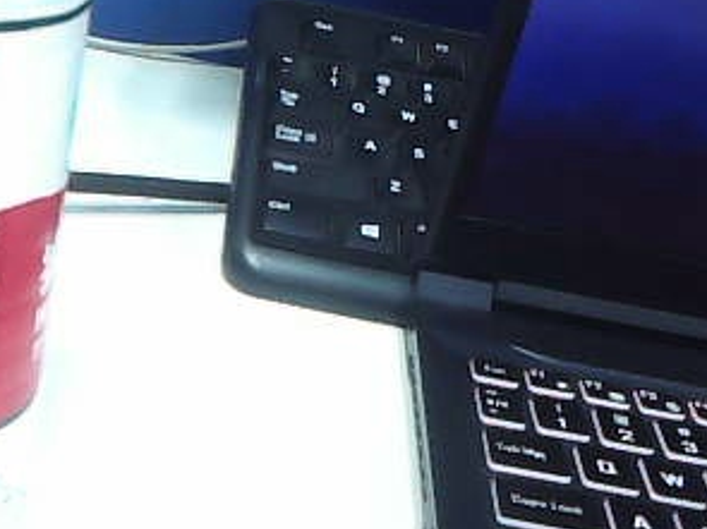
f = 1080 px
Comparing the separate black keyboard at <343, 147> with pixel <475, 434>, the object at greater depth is the separate black keyboard at <343, 147>.
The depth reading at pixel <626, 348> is 33.4 cm.
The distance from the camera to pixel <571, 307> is 33.6 cm.
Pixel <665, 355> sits 33.4 cm from the camera.
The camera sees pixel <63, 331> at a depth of 32.4 cm.
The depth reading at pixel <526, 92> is 29.9 cm.
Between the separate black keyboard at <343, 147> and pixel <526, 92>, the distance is 10.7 cm.
